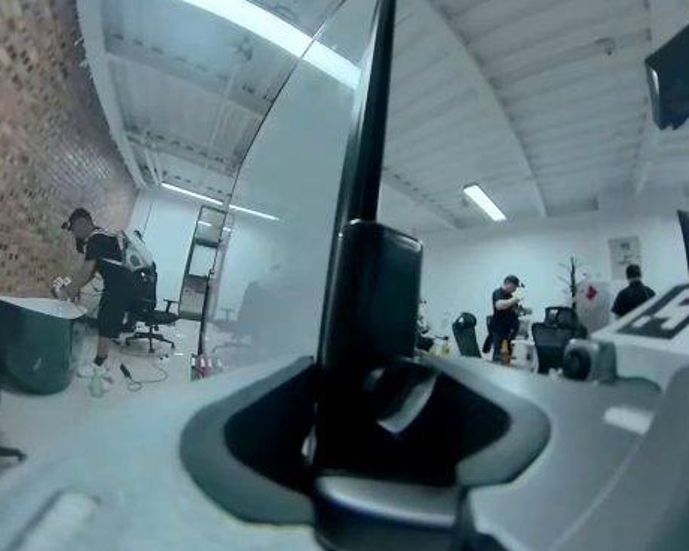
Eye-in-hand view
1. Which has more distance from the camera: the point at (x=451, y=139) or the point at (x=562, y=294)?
the point at (x=562, y=294)
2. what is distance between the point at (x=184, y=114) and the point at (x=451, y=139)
around 2.82 m
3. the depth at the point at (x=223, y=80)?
around 1.37 m
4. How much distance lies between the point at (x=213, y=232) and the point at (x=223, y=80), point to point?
around 3.16 m
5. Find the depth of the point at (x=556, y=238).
around 2.37 m
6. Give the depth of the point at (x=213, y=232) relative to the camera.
around 4.01 m
